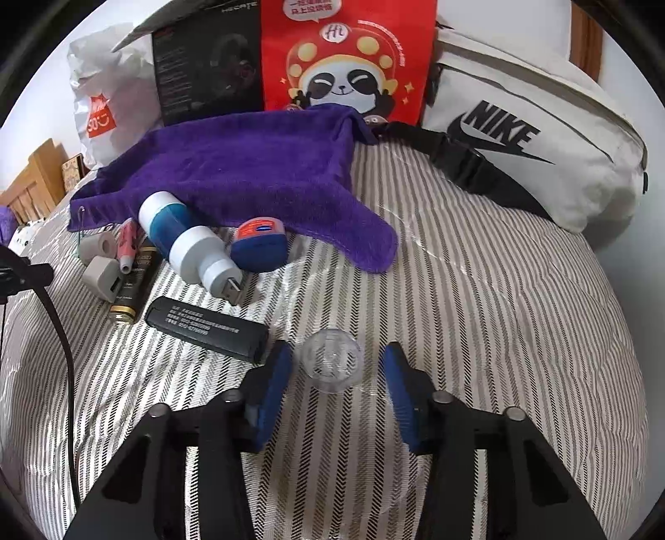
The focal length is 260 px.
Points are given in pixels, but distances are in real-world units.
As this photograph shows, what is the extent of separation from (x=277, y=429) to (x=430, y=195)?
0.232 meters

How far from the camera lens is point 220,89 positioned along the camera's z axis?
0.284 metres

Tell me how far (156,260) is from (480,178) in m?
0.309

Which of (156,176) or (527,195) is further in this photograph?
(156,176)

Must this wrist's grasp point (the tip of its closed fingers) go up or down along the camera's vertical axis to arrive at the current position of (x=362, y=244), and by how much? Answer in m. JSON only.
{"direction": "up", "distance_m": 0.060}

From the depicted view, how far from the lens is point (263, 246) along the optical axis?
14.7 cm

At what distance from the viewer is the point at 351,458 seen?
9.4 centimetres

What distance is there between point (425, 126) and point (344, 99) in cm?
12.0

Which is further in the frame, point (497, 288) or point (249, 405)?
point (497, 288)

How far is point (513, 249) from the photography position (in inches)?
7.31

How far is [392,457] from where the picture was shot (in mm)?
94

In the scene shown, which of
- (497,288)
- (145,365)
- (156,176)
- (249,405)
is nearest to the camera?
(249,405)

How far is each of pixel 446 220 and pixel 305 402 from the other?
0.179 m

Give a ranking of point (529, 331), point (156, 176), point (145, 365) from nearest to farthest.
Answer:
point (145, 365)
point (529, 331)
point (156, 176)

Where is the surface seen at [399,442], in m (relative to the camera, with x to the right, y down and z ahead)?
(0.028, 0.074, 0.098)

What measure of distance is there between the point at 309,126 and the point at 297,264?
0.751 feet

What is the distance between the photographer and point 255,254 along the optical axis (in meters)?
0.148

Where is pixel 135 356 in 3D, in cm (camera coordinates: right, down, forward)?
(-12.3, 4.5, 11.4)

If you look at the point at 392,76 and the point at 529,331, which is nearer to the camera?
the point at 529,331

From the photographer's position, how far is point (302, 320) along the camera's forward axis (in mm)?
138

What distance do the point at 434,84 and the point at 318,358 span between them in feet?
1.191

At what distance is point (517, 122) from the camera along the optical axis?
0.634 feet

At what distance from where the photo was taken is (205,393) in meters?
0.108

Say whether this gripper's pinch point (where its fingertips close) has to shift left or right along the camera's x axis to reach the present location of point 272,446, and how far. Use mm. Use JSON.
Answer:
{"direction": "left", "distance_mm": 30}

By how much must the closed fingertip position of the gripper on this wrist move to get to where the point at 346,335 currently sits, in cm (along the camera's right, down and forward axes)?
(0.3, -1.0, -0.5)

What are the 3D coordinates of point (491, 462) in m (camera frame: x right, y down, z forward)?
(0.046, 0.054, 0.052)

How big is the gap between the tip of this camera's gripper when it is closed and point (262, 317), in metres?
0.047
